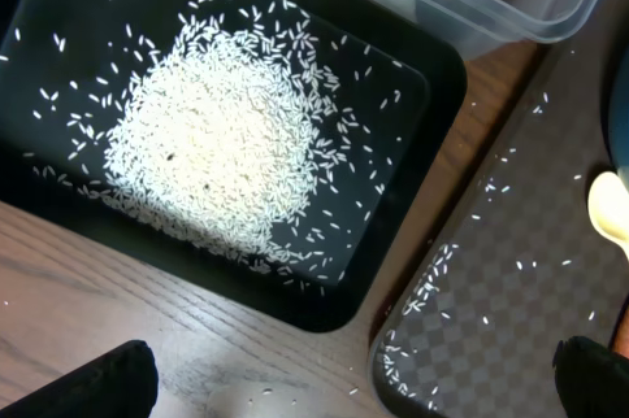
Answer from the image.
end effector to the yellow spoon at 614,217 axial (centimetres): 19
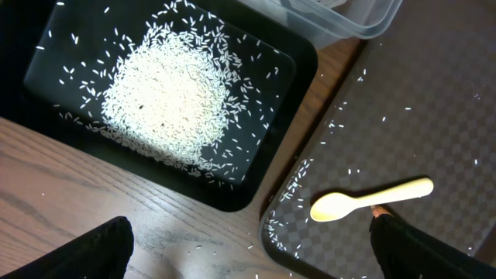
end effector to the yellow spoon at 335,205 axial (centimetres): 16
